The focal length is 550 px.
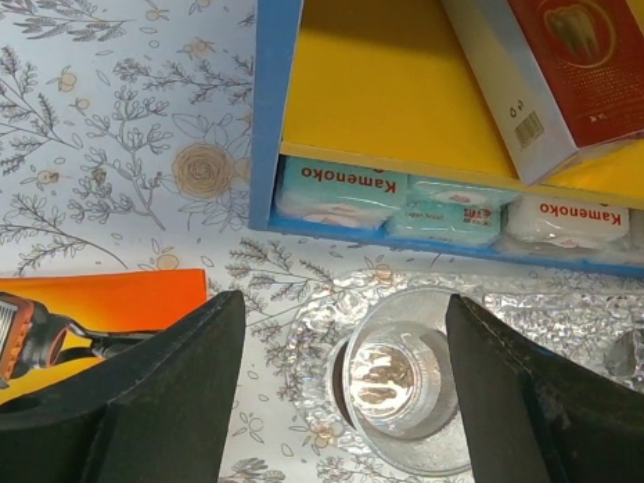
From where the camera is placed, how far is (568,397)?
0.077 metres

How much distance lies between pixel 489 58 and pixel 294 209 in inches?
5.73

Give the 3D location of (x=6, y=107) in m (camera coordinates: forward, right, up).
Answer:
(0.357, -0.203, 0.086)

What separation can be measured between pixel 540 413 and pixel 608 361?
343 millimetres

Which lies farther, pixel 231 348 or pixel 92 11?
pixel 92 11

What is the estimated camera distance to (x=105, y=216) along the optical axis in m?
0.349

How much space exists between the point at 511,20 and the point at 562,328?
0.241m

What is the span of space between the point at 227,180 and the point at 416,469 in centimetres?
21.8

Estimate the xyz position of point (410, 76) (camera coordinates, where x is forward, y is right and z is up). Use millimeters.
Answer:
(238, 39, 73)

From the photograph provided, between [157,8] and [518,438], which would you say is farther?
[157,8]

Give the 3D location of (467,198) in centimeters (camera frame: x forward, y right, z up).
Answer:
(32.2, 8.7, 2.6)

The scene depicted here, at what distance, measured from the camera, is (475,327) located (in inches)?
4.67

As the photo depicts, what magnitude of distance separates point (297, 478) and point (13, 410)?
281 millimetres

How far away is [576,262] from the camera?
0.367m

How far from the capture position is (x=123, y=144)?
1.185ft

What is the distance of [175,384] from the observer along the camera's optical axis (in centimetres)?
9.4

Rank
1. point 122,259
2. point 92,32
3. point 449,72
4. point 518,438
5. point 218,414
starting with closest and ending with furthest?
point 518,438
point 218,414
point 449,72
point 122,259
point 92,32

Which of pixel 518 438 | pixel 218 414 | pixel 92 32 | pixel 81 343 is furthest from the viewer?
pixel 92 32

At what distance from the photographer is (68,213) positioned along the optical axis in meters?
0.346

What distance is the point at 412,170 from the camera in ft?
0.777

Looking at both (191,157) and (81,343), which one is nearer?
(81,343)

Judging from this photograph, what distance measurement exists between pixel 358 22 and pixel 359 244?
0.160 m

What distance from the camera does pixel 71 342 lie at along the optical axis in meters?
0.308
